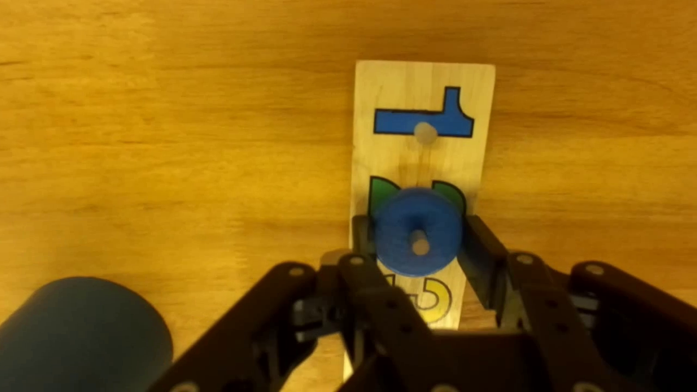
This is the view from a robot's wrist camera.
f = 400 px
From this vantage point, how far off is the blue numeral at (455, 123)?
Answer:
~16.4 centimetres
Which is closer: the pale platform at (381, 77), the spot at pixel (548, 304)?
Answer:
the spot at pixel (548, 304)
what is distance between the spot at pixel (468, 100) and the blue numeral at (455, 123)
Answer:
~1.0 centimetres
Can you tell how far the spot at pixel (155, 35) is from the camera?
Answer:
~15.9 centimetres
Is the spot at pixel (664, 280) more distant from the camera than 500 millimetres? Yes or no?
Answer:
no
